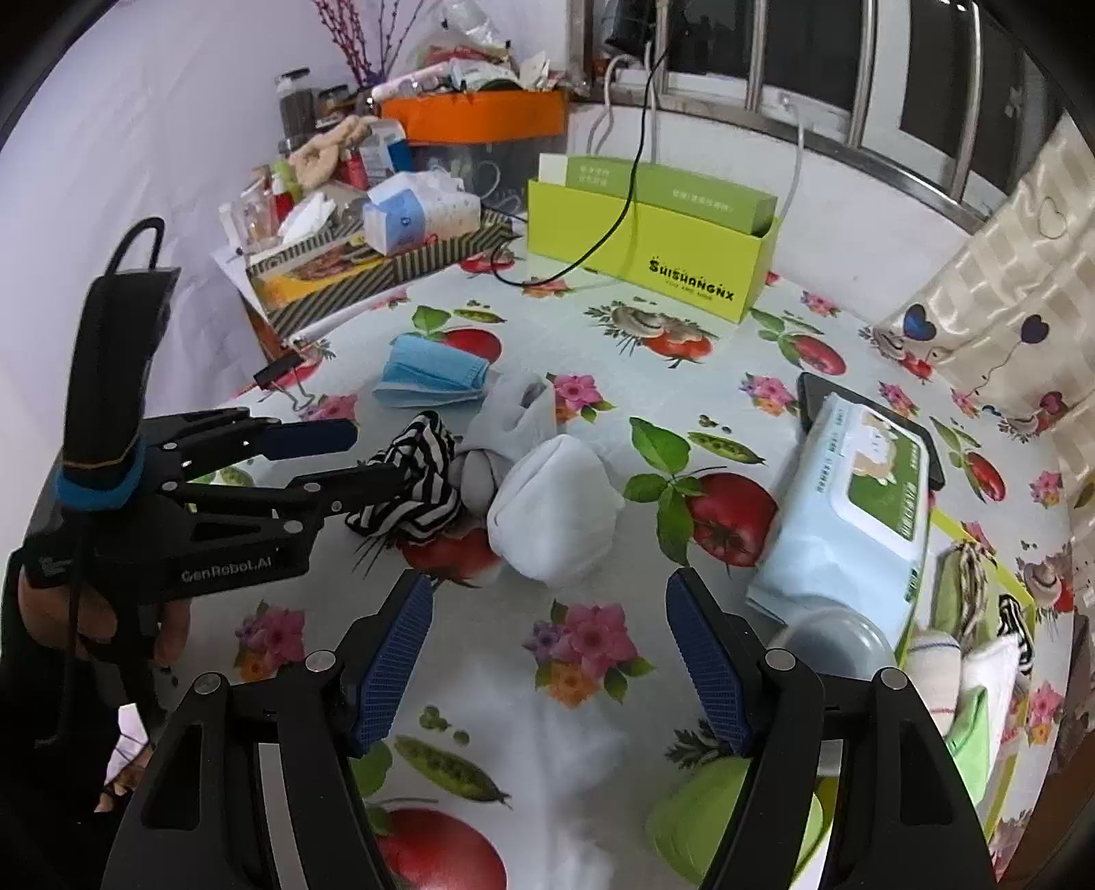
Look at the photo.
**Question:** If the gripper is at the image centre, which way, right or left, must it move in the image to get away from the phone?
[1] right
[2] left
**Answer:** 2

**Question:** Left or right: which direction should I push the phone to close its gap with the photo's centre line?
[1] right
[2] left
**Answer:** 2

